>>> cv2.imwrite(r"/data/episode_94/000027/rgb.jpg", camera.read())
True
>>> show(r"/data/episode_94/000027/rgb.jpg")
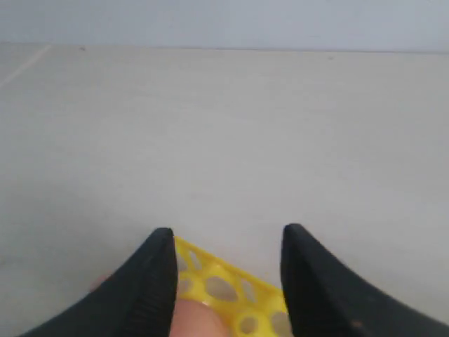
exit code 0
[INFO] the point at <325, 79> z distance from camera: 35 centimetres
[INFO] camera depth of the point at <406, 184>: 25 centimetres
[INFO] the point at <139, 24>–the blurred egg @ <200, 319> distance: 44 centimetres
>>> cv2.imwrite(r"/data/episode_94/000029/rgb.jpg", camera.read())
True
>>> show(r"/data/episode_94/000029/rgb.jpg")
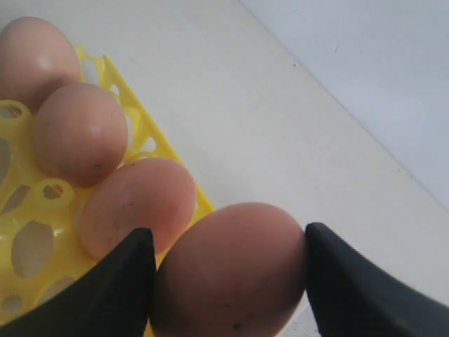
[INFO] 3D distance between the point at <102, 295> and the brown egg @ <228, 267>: 4 centimetres
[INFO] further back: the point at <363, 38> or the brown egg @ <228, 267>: the point at <363, 38>
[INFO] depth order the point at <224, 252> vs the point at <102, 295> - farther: the point at <224, 252>
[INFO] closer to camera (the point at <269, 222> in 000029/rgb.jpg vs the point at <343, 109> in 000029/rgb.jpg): the point at <269, 222> in 000029/rgb.jpg
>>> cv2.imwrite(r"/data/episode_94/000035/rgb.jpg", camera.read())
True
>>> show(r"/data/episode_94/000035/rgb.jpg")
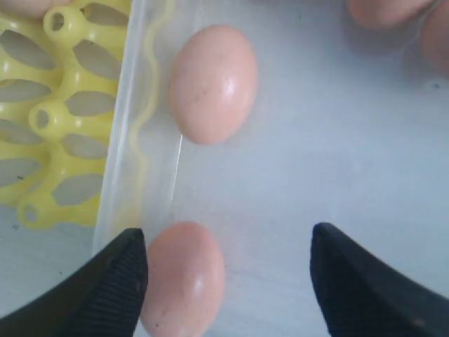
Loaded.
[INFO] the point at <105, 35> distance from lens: 18 centimetres
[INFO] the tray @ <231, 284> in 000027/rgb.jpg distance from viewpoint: 22 centimetres
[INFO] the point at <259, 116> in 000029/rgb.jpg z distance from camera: 32 centimetres
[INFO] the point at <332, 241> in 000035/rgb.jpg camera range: 10 centimetres
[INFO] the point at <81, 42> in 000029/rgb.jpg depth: 28 centimetres
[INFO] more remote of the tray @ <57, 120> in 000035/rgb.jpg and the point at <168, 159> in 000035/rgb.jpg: the point at <168, 159> in 000035/rgb.jpg
